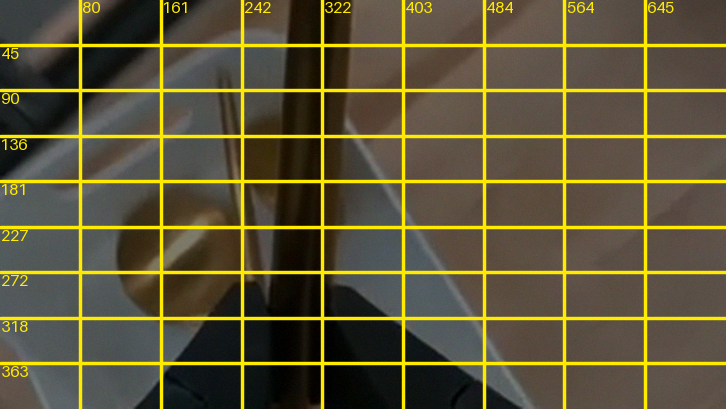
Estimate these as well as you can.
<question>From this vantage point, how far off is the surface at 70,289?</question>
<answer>About 26.5 cm from the camera.</answer>
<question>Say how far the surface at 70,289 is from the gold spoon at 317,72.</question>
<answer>It's about 20.7 cm.</answer>
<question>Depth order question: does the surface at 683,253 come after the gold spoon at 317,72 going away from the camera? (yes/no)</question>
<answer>Yes</answer>
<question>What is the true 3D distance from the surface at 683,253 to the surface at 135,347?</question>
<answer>I'd say 20.2 cm.</answer>
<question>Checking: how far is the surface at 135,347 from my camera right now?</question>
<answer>The depth is 28.5 cm.</answer>
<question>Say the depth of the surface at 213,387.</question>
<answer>Around 7.1 cm.</answer>
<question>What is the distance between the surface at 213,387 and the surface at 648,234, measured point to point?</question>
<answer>Roughly 24.1 cm in a straight line.</answer>
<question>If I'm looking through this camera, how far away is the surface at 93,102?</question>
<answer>Somewhere near 31.4 cm.</answer>
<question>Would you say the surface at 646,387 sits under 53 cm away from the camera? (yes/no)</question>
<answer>Yes</answer>
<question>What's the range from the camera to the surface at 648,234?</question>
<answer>28.4 cm or so.</answer>
